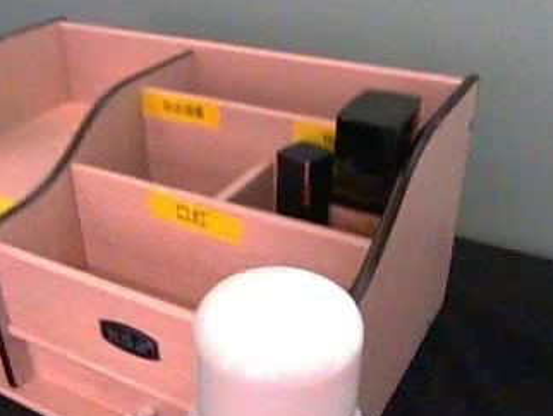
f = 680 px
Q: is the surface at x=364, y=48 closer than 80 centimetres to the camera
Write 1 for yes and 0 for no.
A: 1
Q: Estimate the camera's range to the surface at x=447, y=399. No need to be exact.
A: approx. 34 centimetres
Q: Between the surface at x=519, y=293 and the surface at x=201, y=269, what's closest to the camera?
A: the surface at x=201, y=269
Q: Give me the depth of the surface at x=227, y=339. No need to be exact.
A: approx. 12 centimetres
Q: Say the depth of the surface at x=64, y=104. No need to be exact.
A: approx. 47 centimetres
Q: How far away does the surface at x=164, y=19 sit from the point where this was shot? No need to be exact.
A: approx. 52 centimetres
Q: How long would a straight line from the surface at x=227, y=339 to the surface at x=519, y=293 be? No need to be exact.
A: approx. 33 centimetres
